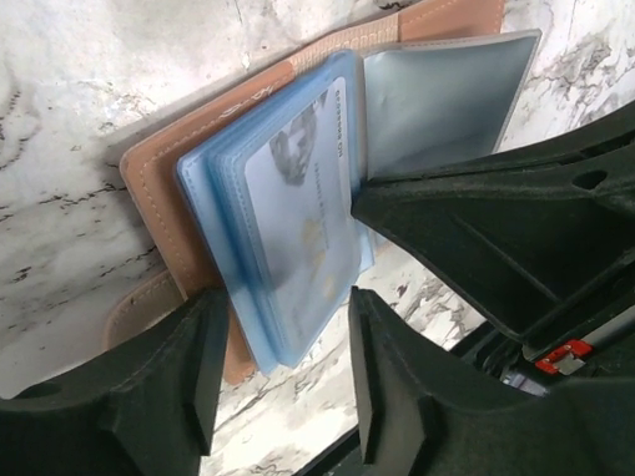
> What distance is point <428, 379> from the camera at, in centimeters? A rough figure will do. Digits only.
8
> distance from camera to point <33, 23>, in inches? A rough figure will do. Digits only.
4
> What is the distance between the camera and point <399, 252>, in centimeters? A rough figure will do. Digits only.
25
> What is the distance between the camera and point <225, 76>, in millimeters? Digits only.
133
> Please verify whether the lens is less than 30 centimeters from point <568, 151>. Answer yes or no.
Yes
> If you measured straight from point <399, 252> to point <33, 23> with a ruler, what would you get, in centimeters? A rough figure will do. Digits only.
19
